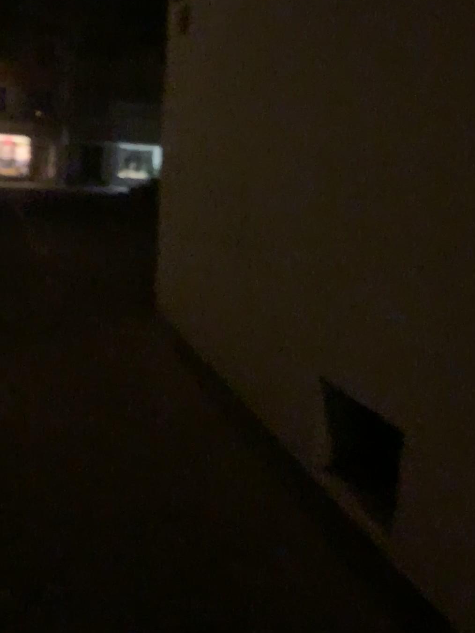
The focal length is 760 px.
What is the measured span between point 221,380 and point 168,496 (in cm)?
127

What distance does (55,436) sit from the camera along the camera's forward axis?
12.2 ft

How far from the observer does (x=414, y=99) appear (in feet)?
7.78

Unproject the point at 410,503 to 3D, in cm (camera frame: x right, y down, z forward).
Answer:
(54, 58, 242)

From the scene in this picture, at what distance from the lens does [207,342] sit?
459cm

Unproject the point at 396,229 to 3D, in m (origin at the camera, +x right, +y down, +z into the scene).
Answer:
(0.52, -0.28, 2.48)

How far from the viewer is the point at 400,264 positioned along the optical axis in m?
2.47

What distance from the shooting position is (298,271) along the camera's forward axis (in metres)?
3.25

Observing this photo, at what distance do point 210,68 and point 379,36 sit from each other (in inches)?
81.5

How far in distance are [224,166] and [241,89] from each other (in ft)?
1.56

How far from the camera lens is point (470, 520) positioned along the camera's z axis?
6.95 feet

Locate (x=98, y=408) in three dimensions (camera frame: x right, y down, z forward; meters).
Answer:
(-0.75, 0.49, 4.09)

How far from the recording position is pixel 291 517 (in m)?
3.06

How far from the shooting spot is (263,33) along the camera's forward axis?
11.9ft

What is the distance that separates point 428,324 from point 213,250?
228cm

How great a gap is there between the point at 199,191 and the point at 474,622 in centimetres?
322

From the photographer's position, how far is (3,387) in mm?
4340

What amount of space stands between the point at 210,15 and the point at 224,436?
2.49m
